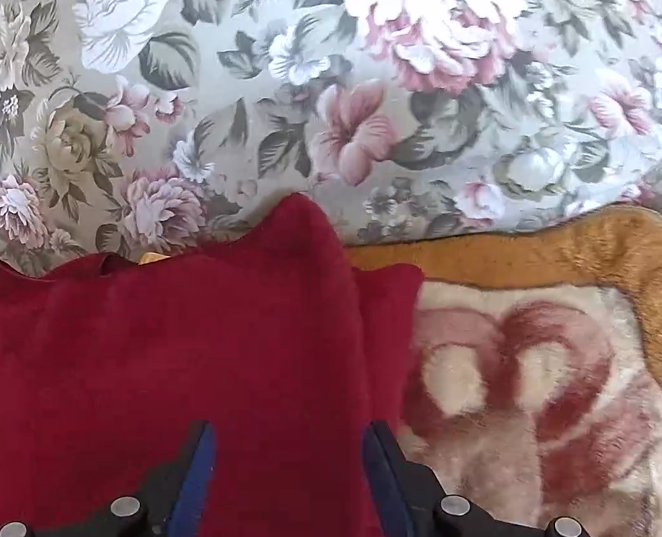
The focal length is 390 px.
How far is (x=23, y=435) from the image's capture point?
16.0 cm

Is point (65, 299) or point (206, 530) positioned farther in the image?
point (65, 299)

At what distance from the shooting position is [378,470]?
9.3 cm

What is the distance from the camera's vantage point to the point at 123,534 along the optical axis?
2.20 inches

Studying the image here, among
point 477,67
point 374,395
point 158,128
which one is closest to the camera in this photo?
point 374,395

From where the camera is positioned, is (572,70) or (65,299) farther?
(65,299)

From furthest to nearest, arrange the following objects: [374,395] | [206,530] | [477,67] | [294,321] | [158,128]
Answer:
[158,128] → [477,67] → [294,321] → [374,395] → [206,530]

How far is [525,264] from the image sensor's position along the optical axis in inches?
9.72

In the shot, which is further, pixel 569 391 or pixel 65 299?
pixel 65 299

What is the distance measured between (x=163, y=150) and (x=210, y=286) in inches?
4.51

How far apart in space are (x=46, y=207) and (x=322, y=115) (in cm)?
24.3

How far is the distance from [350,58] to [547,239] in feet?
0.607

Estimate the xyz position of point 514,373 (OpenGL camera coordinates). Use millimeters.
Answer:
(99, -52, -187)

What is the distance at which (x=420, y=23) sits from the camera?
21.7 centimetres

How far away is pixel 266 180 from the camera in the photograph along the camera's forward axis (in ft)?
0.870

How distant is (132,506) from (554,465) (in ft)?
0.592

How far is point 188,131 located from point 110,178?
75mm

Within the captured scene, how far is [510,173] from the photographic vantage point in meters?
0.247

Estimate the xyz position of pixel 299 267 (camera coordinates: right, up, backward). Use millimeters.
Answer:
(-18, 1, -221)

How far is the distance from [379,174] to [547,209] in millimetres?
126

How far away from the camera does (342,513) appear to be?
0.128 m

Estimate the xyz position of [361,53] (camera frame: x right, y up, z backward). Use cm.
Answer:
(2.3, 14.0, -22.7)

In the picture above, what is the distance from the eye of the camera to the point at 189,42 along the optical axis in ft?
0.754
